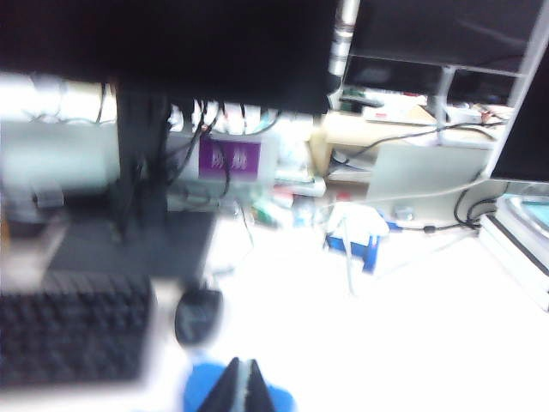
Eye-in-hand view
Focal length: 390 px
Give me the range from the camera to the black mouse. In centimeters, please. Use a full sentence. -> In this image, the depth of the black mouse is roughly 49.7cm.
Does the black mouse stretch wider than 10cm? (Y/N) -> N
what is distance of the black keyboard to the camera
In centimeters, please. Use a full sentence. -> The camera is separated from the black keyboard by 44.3cm.
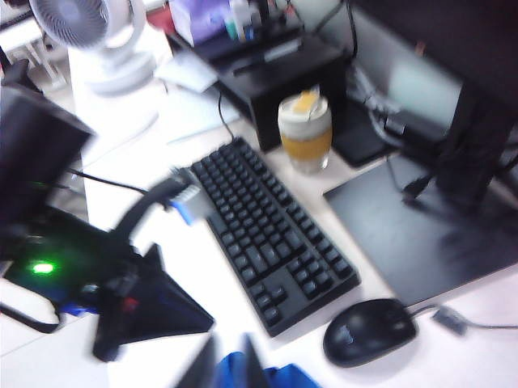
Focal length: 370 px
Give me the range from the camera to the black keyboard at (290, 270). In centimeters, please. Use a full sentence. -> In this image, the depth of the black keyboard at (290, 270) is roughly 48.5cm.
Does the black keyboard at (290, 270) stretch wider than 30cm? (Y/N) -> N
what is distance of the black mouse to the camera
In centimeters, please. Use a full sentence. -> The camera is separated from the black mouse by 41.5cm.
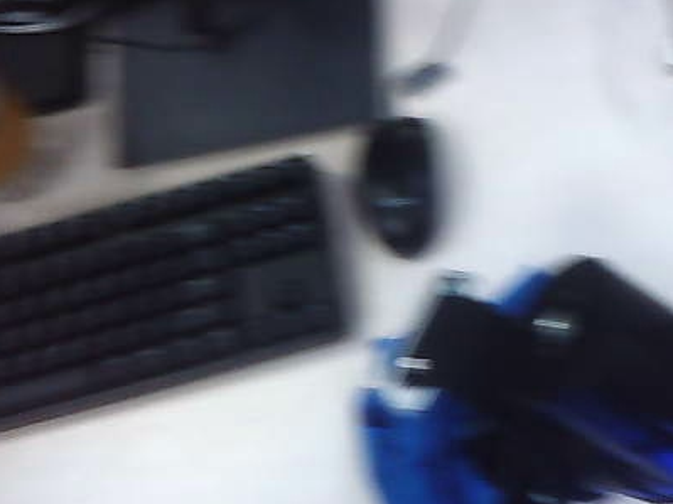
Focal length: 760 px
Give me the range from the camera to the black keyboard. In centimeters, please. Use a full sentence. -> In this image, the depth of the black keyboard is roughly 52.1cm.
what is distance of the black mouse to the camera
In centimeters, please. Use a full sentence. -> The camera is separated from the black mouse by 52.4cm.
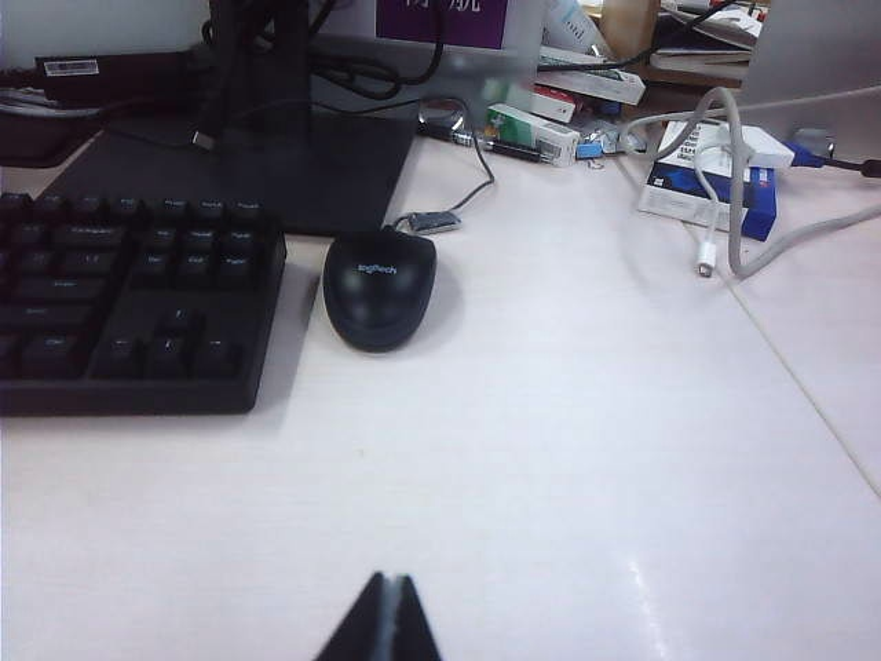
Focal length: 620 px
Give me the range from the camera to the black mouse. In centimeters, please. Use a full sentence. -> In this image, the depth of the black mouse is roughly 32.7cm.
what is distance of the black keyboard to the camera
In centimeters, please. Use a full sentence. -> The camera is separated from the black keyboard by 29.4cm.
